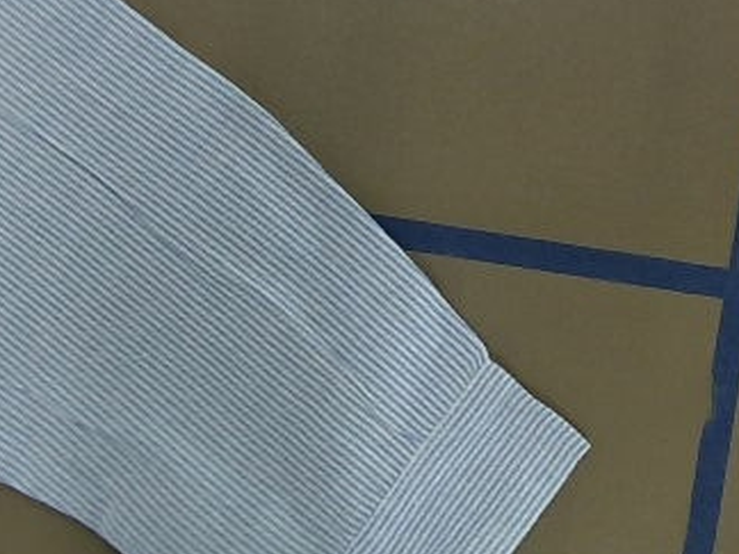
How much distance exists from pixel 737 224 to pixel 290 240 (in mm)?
147

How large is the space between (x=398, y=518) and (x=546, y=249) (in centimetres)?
10.0

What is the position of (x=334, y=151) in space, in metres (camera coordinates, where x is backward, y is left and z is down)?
(-0.350, 0.011, -0.041)

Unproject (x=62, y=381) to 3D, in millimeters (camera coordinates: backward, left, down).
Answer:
(-350, 100, 34)

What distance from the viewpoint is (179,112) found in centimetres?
35.1

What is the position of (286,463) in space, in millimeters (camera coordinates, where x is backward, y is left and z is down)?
(-343, 27, 61)

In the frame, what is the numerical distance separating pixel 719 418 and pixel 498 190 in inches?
4.14

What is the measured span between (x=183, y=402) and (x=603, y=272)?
5.68 inches

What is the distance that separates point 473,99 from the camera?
34.6cm

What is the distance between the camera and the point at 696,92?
0.34m

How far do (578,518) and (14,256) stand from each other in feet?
0.67

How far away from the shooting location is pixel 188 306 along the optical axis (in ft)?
1.14

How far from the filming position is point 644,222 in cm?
34.3

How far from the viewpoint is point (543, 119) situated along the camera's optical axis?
345 mm

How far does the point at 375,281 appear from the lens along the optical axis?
0.34m

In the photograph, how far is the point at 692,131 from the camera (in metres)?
0.34

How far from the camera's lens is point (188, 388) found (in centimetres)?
34.9

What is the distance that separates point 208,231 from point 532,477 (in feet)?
0.43
